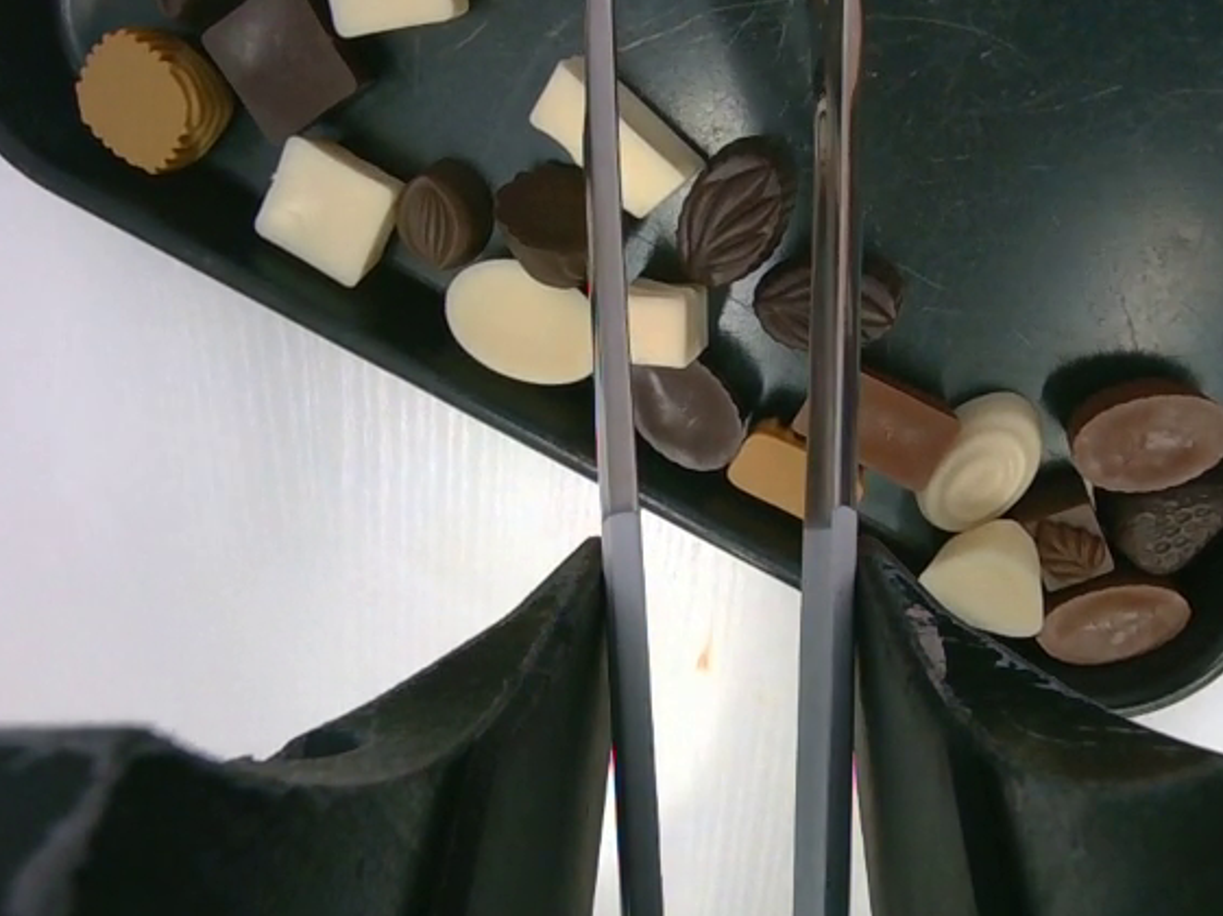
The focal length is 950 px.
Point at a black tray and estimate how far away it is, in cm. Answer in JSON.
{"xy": [1221, 114], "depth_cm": 20.3}
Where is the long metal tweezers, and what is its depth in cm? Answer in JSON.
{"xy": [624, 572], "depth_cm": 13.1}
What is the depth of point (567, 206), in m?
0.215
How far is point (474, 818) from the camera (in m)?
0.062
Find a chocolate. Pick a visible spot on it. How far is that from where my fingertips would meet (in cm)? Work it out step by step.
Where the fingertips would meet: pixel (732, 553), depth ≈ 14.9 cm
Chocolate: pixel (740, 203), depth ≈ 21.0 cm
Ahead = object depth - fingertip depth = 21.0 - 14.9 = 6.1 cm
Right of the fingertips ≈ 0.1 cm
Down from the fingertips ≈ -7.0 cm
Total distance = √(ahead² + right² + down²) = √(6.1² + 0.1² + (-7.0)²) = 9.3 cm
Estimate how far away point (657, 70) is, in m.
0.214
